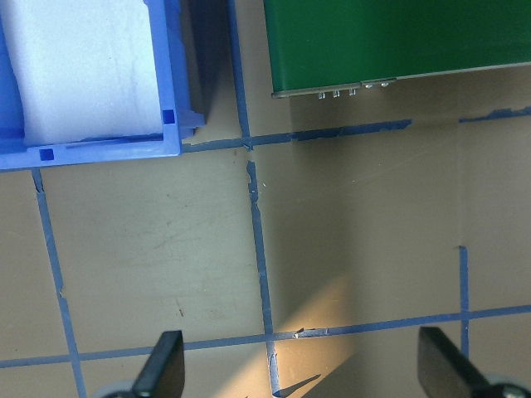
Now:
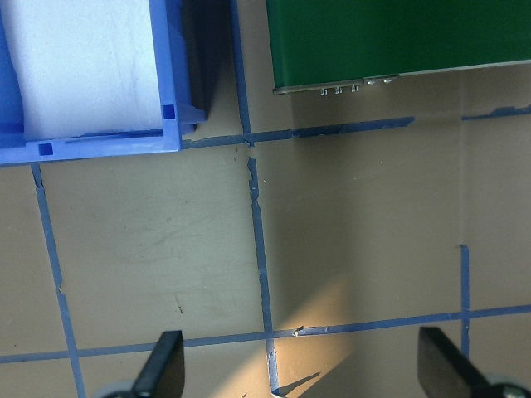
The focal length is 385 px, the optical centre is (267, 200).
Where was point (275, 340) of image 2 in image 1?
[275, 342]
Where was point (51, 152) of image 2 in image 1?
[51, 158]
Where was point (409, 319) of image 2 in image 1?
[409, 320]
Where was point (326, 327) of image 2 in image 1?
[326, 329]
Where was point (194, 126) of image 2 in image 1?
[194, 130]
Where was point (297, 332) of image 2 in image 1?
[297, 334]
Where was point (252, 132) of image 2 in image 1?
[251, 135]
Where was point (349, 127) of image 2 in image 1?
[348, 130]
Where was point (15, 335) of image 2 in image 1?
[16, 339]
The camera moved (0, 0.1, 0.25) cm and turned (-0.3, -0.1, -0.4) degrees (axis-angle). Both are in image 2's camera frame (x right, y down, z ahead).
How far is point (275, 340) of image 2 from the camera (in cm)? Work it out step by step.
In image 1: (275, 342)
Lens distortion: small
Corrected for the turn = (275, 342) rotated by (0.3, 0.1, 0.4) degrees = (275, 340)
Shift in x = 275 - 275 = 0 px, too small to triangulate
Depth ≈ 47.4 cm
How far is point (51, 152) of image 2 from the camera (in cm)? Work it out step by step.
In image 1: (51, 158)
Lens distortion: small
Corrected for the turn = (51, 158) rotated by (0.3, 0.1, 0.4) degrees = (52, 154)
Shift in y = 154 - 152 = 2 px, too small to triangulate
Depth ≈ 28.5 cm
